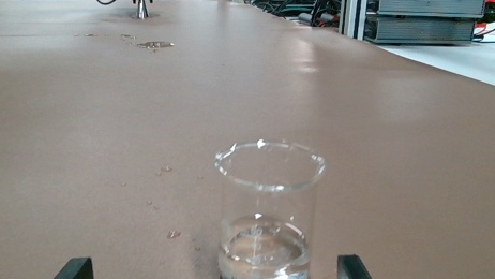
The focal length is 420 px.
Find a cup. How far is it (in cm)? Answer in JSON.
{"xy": [255, 239], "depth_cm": 19.2}
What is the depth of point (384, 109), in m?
0.464
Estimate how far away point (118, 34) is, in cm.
89.7
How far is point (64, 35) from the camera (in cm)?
86.1
